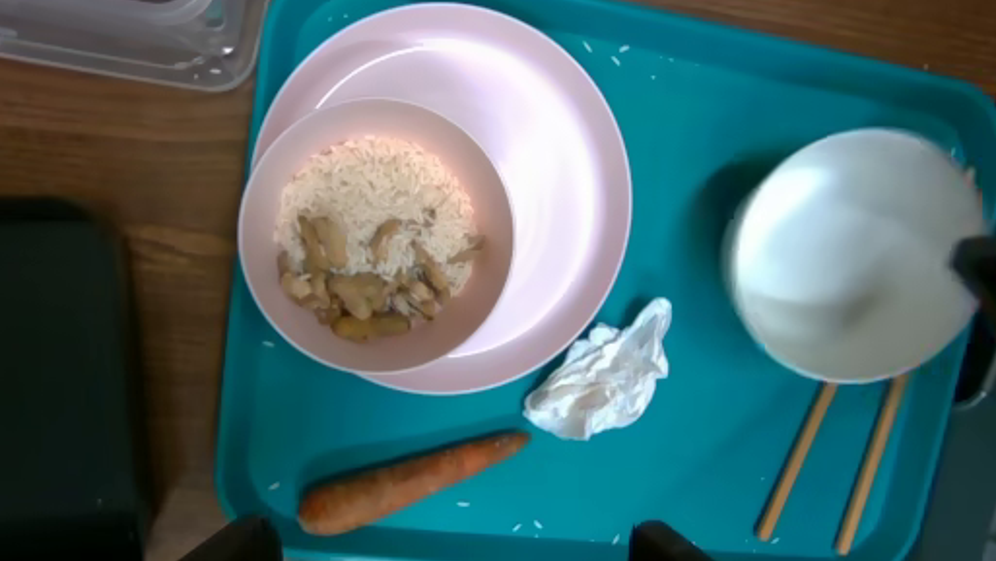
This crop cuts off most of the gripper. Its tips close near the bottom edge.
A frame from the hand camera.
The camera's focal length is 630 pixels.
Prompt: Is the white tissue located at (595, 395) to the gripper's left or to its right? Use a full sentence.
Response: The white tissue located at (595, 395) lies to the gripper's right.

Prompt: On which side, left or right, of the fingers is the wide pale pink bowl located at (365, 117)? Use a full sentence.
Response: Relative to the gripper, the wide pale pink bowl located at (365, 117) is on the left.

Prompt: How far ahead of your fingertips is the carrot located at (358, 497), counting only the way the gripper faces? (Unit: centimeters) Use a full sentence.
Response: To be level with the carrot located at (358, 497), the gripper must still advance 17.8 cm.

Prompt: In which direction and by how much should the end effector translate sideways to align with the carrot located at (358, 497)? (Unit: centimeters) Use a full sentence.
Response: The lateral move that lines the hand up with the carrot located at (358, 497) is 5.0 cm left.

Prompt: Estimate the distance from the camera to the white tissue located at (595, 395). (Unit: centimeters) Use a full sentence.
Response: The camera is separated from the white tissue located at (595, 395) by 32.9 cm.

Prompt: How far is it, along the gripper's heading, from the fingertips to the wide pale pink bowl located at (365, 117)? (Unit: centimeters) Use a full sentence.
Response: Counting only the direction the gripper points, the wide pale pink bowl located at (365, 117) is ahead of the jaw tips by 22.2 cm.

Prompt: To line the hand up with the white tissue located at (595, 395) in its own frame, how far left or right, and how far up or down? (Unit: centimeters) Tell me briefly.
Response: The gripper should go 7.3 cm right and 10.7 cm down.

